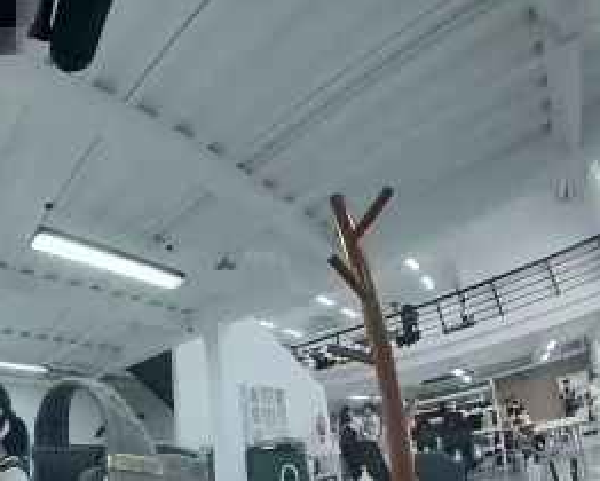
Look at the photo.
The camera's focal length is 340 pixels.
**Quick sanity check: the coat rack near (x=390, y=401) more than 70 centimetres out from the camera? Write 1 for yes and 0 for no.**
0

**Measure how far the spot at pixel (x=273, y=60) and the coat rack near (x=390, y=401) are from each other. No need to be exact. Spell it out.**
One hundred sixty-one centimetres

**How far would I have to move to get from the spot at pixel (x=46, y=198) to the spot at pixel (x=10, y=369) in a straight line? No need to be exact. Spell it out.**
Two hundred ninety-three centimetres

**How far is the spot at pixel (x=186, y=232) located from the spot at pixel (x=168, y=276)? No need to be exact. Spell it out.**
Thirty-eight centimetres

